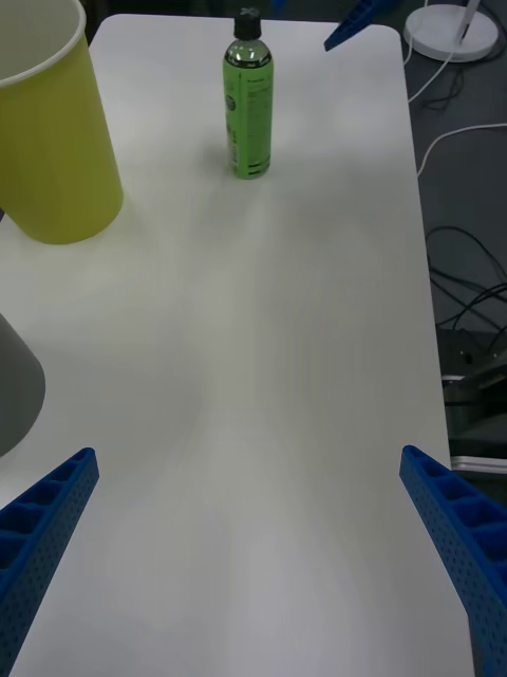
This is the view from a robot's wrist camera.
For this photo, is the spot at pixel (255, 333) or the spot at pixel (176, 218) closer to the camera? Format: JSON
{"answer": "spot at pixel (255, 333)"}
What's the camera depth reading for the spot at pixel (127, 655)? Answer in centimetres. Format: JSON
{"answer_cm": 36.4}
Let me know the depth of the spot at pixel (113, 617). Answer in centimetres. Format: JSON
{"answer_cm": 37.7}
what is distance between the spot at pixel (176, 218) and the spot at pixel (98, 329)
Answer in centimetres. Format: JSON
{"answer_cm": 19.7}
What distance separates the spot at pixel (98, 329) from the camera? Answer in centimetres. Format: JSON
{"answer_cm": 51.2}
